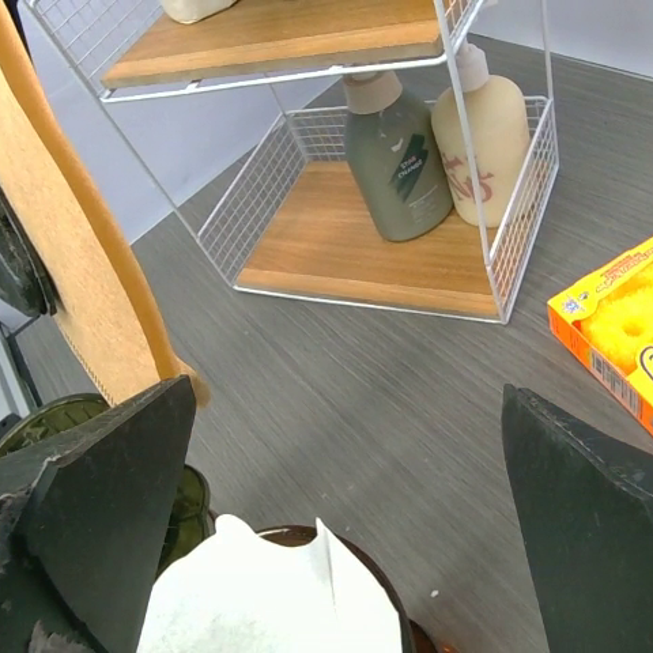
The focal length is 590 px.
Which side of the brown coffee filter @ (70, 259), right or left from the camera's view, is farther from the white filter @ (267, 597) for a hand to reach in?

Left.

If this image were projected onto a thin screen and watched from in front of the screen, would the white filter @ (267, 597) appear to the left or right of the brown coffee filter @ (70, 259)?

Right.

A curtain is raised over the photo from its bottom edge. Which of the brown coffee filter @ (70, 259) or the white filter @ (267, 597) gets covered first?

The white filter.

